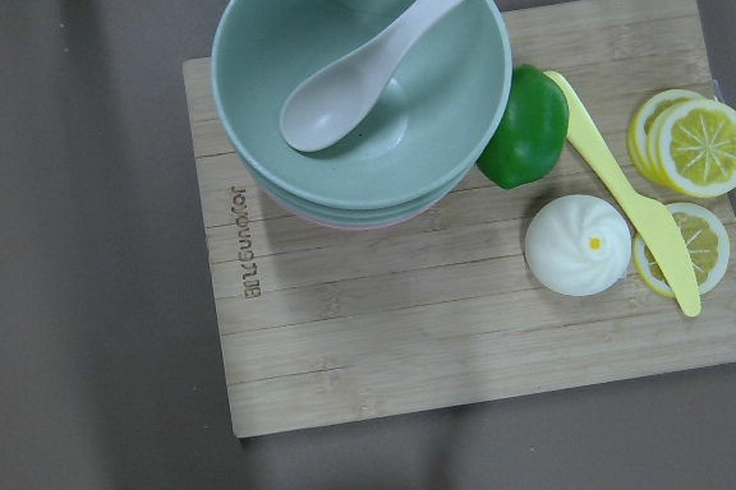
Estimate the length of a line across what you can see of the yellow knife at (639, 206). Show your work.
Physical span ≈ 16.8 cm
Endpoints: (549, 71), (699, 296)
Apparent span = sqrt((699 - 549)^2 + (296 - 71)^2) = 270 px
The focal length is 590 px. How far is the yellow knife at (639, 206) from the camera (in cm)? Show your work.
Distance from the camera = focal length * physical span / apparent span = 590 * 16.8 / 270 = 36.7 cm
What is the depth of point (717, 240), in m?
0.366
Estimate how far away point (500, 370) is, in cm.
36.7
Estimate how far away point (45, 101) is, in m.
0.386
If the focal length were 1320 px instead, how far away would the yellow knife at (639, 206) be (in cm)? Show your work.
Distance from the camera = focal length * physical span / apparent span = 1320 * 16.8 / 270 = 82.1 cm
